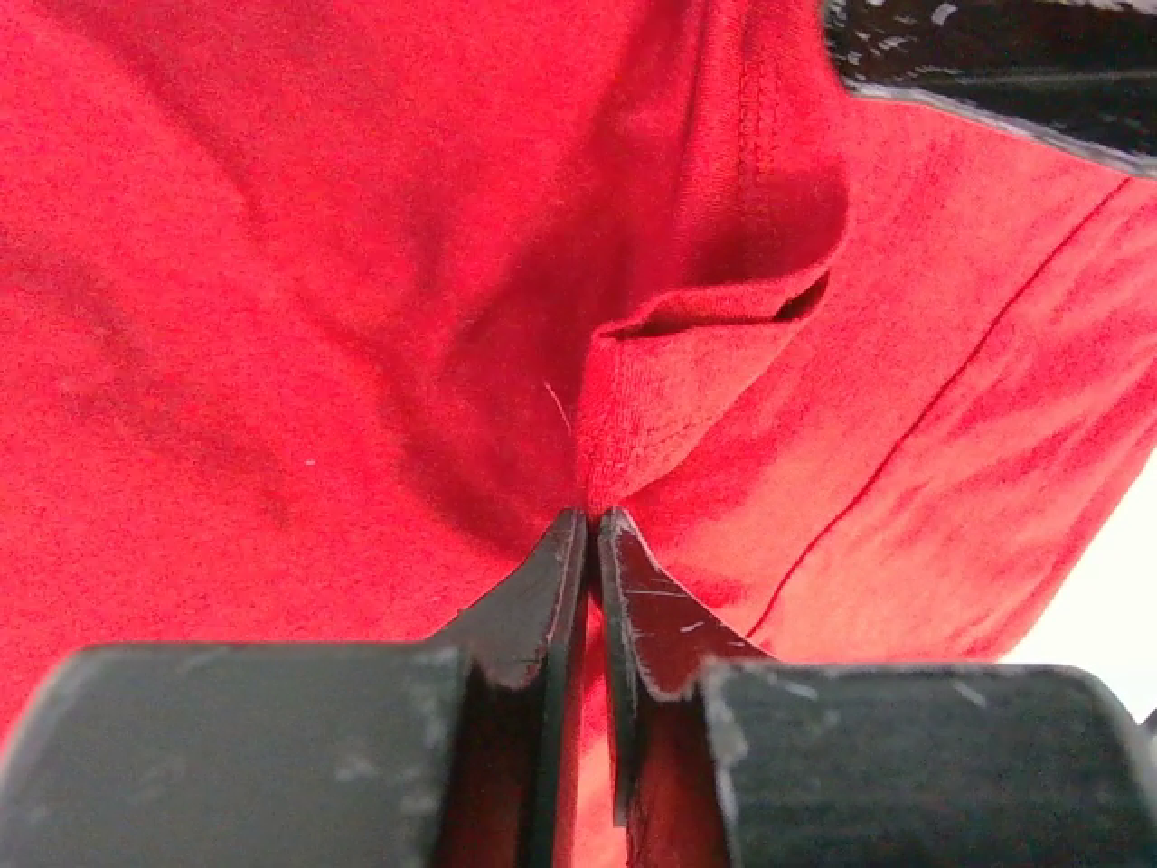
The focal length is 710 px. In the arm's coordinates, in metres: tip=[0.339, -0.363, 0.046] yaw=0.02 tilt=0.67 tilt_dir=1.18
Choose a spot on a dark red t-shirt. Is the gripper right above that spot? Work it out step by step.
Dark red t-shirt: at (272, 272)
Spot straight below the gripper: (592, 525)
Gap right in the image ≈ -0.059 m
Gap up in the image ≈ 0.053 m
Image right, in the arm's axes = (cos(yaw), sin(yaw)) = (cos(0.02), sin(0.02)) = (1.000, 0.020)
Image up, in the arm's axes = (-sin(yaw), cos(yaw)) = (-0.020, 1.000)
Move = gap right × image right + gap up × image up = -0.059 × (1.000, 0.020) + 0.053 × (-0.020, 1.000) = (-0.060, 0.052) m
Target = tip + move = (0.339, -0.363) + (-0.060, 0.052) = (0.279, -0.311) m
Length of the move = √((-0.060)² + 0.052²) = 0.079 m
Lined up (within 0.02 m)? 0.079 ≥ 0.02, so no
